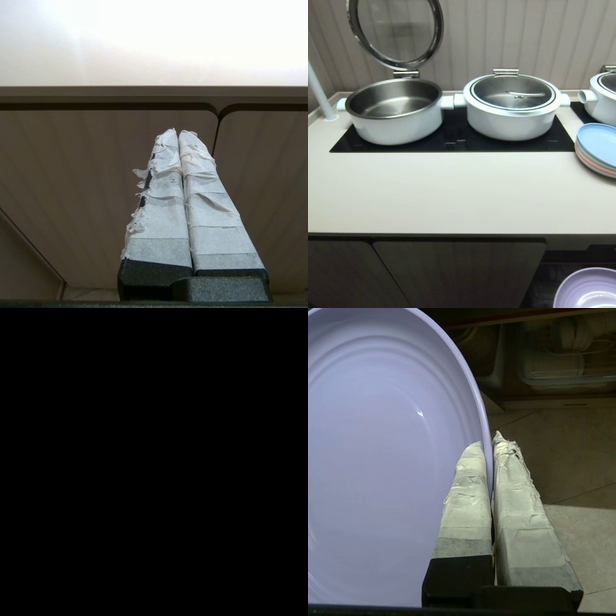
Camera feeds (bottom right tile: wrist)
In camera coordinates, the dish seen at (350, 458) has a depth of 18.3 centimeters.
Relative to the spot at pixel (308, 541), the spot at pixel (607, 391) is further back by 63.4 centimeters.
The camera sees the spot at pixel (368, 371) at a depth of 17.6 centimeters.
The scene depth at the spot at pixel (469, 398) is 13.4 centimeters.
The range from the camera to the spot at pixel (601, 562) is 92.3 centimeters.
